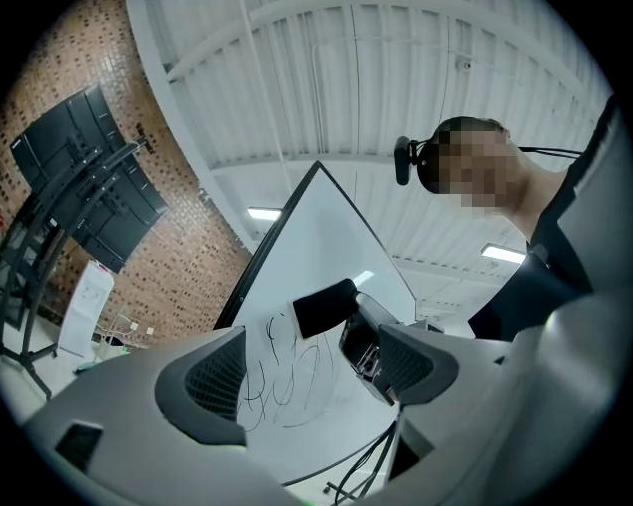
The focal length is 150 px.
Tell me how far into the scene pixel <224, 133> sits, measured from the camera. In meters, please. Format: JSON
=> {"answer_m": 1.47}
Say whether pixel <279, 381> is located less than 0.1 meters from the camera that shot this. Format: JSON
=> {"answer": false}
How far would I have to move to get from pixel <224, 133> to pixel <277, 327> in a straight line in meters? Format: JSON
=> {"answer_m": 2.37}
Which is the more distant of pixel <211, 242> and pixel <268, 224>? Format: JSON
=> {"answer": "pixel <268, 224>"}
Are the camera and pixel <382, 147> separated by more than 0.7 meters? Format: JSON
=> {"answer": true}
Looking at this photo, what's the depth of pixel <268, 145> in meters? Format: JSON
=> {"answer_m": 1.54}
